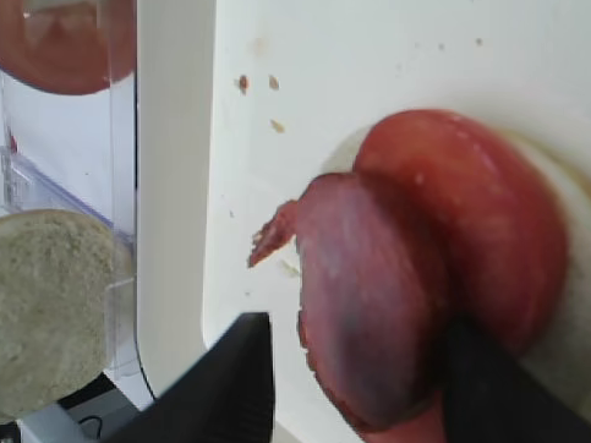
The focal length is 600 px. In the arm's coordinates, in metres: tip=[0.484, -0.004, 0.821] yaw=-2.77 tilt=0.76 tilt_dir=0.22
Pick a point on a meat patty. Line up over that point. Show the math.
Meat patty: pixel (364, 301)
Spot straight below the gripper: (367, 355)
Offset right in the image ~ -0.001 m
Offset up in the image ~ 0.011 m
Image right, in the arm's axes = (cos(yaw), sin(yaw)) = (cos(-2.77), sin(-2.77)) = (-0.932, -0.363)
Image up, in the arm's axes = (-sin(yaw), cos(yaw)) = (0.363, -0.932)
Move = offset right * image right + offset up * image up = -0.001 * (-0.932, -0.363) + 0.011 * (0.363, -0.932) = (0.005, -0.010) m
Goal = tip + move = (0.484, -0.004) + (0.005, -0.010) = (0.489, -0.014) m
Distance to move = sqrt(0.005**2 + (-0.010)**2) = 0.011 m
Lined up to begin with (within 0.02 m)? 0.011 < 0.02, so yes
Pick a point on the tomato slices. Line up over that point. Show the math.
Tomato slices: pixel (497, 228)
Spot straight below the gripper: (367, 355)
Offset right in the image ~ 0.016 m
Offset up in the image ~ 0.026 m
Image right, in the arm's axes = (cos(yaw), sin(yaw)) = (cos(-2.77), sin(-2.77)) = (-0.932, -0.363)
Image up, in the arm's axes = (-sin(yaw), cos(yaw)) = (0.363, -0.932)
Move = offset right * image right + offset up * image up = 0.016 * (-0.932, -0.363) + 0.026 * (0.363, -0.932) = (-0.005, -0.030) m
Goal = tip + move = (0.484, -0.004) + (-0.005, -0.030) = (0.479, -0.034) m
Distance to move = sqrt((-0.005)**2 + (-0.030)**2) = 0.030 m
Lined up to begin with (within 0.02 m)? 0.030 >= 0.02, so no
